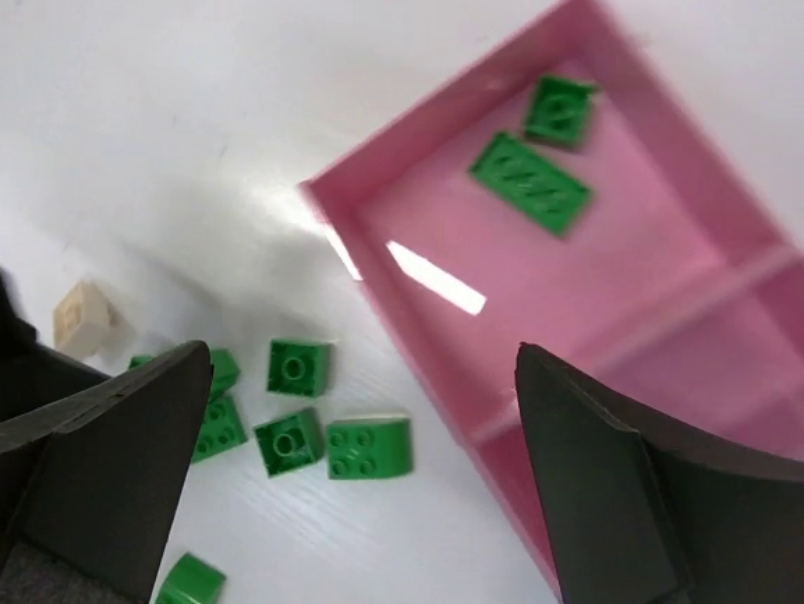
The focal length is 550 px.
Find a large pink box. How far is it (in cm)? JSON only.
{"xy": [454, 282], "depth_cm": 32.9}
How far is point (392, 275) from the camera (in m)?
0.336
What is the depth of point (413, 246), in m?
0.335
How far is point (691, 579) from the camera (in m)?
0.065
